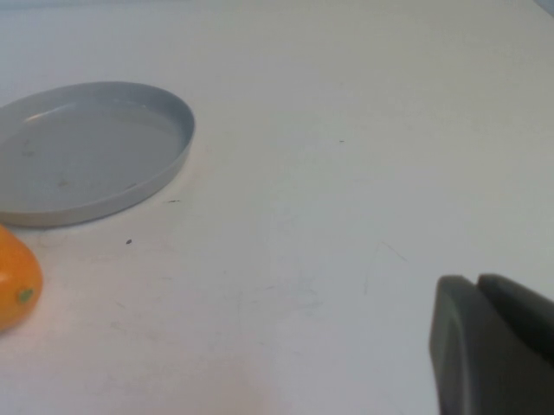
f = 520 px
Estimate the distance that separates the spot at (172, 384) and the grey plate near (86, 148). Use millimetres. 244 millimetres.
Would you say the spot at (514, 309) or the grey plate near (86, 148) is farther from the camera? The grey plate near (86, 148).
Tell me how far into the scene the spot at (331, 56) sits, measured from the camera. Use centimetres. 58.4 centimetres.
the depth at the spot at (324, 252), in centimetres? 33.8 centimetres.
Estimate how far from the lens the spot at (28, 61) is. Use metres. 0.589 metres.
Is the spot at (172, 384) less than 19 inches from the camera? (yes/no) Yes.
